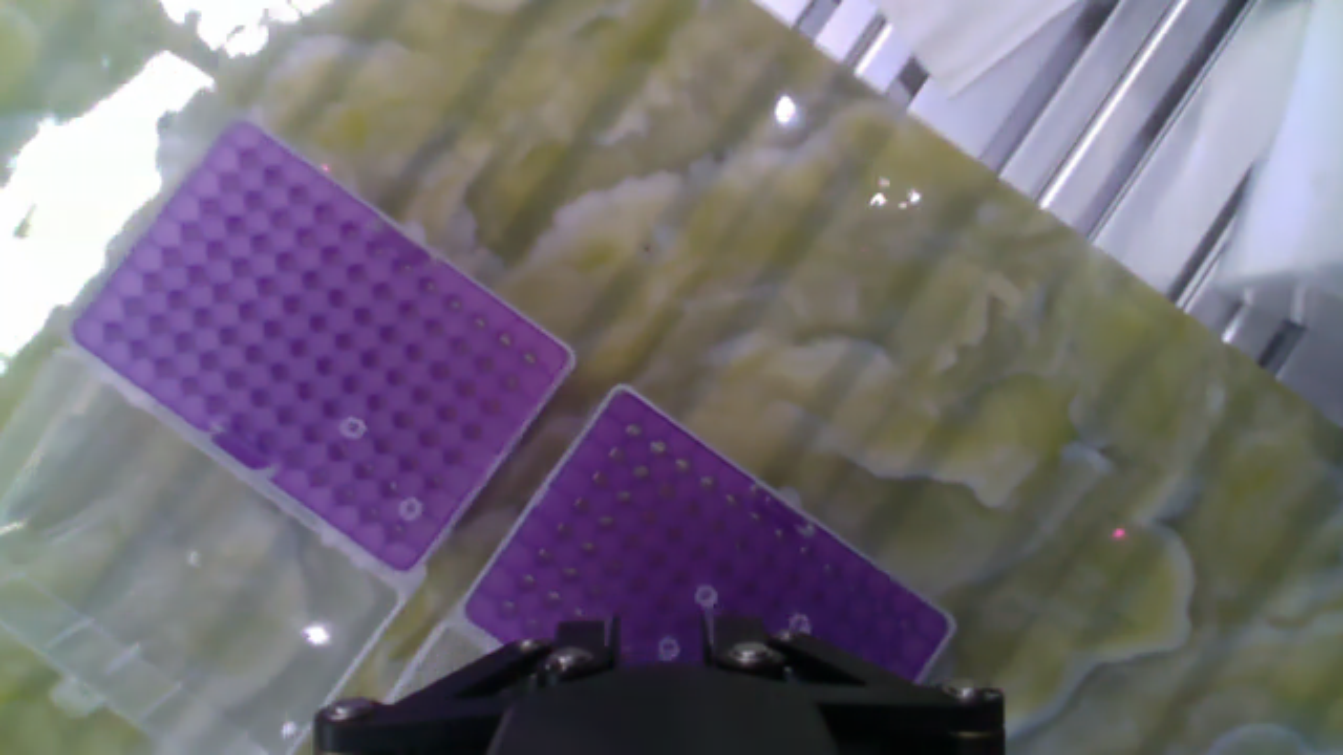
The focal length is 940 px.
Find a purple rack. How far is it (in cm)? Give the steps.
Location: (361, 376)
Edges: (151, 226), (490, 473)
Apparent size = √((490 - 151)² + (473 - 226)²) = 419 px
True size ≈ 11.9 cm
Depth = focal length · true size / apparent size = 940 · 11.9 / 419 = 26.7 cm
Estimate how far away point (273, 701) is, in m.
0.311
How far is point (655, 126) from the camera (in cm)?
32.4
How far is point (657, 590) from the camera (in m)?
0.270
